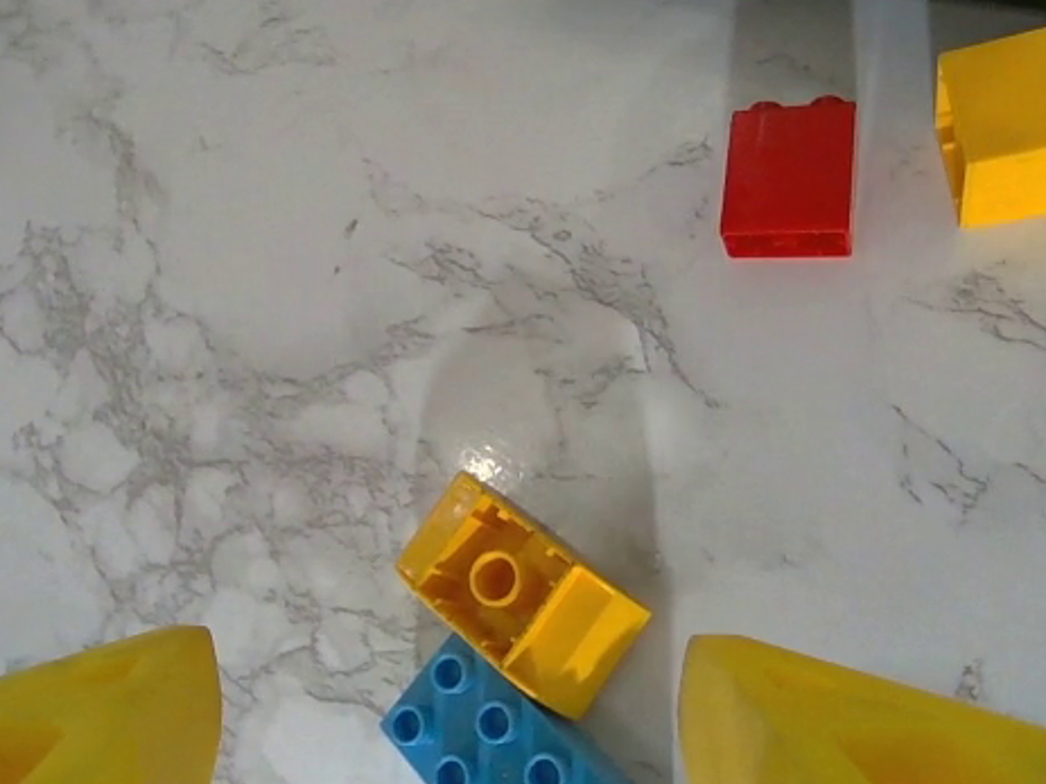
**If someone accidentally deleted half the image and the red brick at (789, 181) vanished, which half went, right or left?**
right

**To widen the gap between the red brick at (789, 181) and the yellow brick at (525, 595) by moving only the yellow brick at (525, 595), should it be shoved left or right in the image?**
left

